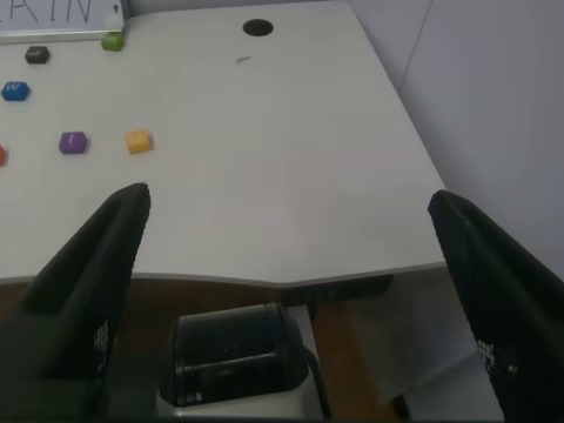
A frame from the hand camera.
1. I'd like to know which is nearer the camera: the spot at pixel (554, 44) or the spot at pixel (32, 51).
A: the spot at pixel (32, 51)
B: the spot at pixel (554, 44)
B
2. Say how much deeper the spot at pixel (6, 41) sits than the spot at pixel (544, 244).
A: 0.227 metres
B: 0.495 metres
A
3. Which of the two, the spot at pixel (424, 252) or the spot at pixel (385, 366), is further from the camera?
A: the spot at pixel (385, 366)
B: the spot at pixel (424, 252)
A
